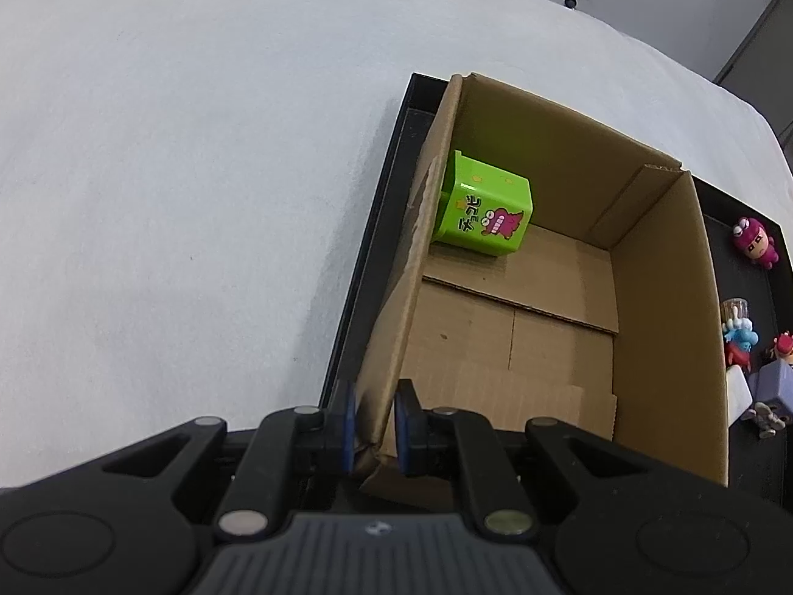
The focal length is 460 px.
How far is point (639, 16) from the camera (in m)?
1.117
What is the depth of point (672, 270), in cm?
20.8
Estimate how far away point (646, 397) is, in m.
0.205
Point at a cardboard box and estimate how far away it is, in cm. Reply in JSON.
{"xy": [592, 327], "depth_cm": 25.3}
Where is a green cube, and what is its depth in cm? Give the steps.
Location: (484, 204)
Edge pixels: (473, 250), (494, 166)
Span in pixels = √((494 − 473)² + (250 − 166)²) = 87 px
Physical span ≈ 4.7 cm
Depth = focal length × physical span / span in pixels = 460 × 4.7 / 87 = 24.9 cm
